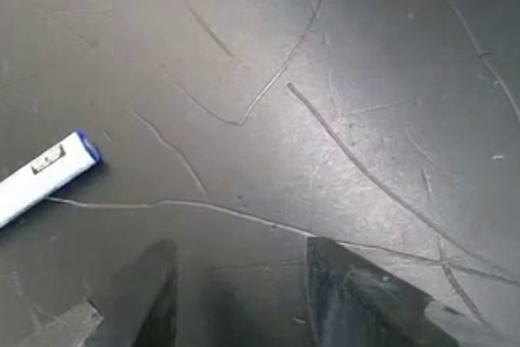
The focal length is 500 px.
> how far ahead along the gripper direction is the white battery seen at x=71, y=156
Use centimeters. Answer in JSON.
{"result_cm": 3.2}
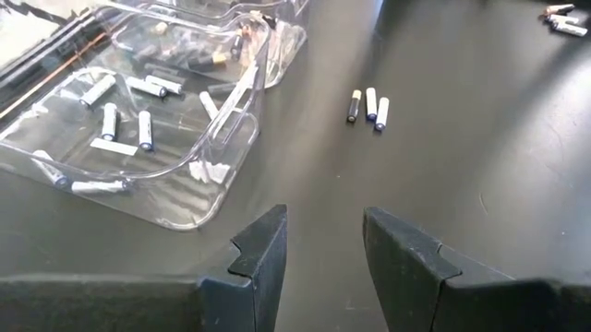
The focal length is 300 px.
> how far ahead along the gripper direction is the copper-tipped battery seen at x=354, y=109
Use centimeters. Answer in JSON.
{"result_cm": 23.7}
